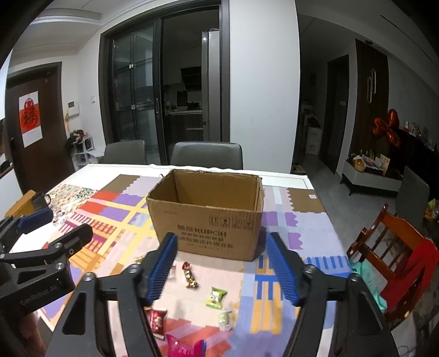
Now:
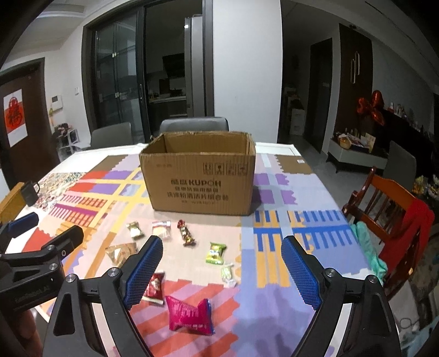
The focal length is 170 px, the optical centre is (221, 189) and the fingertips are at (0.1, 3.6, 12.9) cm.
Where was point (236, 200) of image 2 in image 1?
[240, 249]
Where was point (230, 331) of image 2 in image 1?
out of view
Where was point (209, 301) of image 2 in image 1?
[204, 341]
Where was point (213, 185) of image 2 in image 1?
[219, 235]
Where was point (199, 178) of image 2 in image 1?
[205, 227]
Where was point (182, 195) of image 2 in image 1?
[188, 239]
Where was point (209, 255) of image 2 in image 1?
[209, 300]
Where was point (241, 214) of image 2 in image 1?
[244, 260]
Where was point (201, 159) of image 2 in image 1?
[207, 212]
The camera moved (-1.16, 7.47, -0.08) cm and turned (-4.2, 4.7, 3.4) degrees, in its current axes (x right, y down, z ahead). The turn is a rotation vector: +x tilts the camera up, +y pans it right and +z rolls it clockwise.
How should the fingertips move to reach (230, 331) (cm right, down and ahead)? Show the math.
In image 1: out of view, so can't triangulate
Depth ≈ 17.9 cm
Right of the camera ≈ 1.2 cm
Down from the camera ≈ 20.4 cm
From the fingertips = (right, down, depth) - fingertips = (1.2, 20.4, 17.9) - (0.1, 3.6, 12.9) = (1.1, 16.8, 5.0) cm
Is that point where the fingertips would close? no
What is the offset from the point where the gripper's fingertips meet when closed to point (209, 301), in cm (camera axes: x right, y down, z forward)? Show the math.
In image 1: (204, 341)
Lens distortion: too large to triangulate
Depth ≈ 22.0 cm
Right of the camera ≈ -1.9 cm
Down from the camera ≈ 17.3 cm
From the fingertips = (right, down, depth) - fingertips = (-1.9, 17.3, 22.0) - (0.1, 3.6, 12.9) = (-2.0, 13.7, 9.1) cm
Is that point where the fingertips would close? no
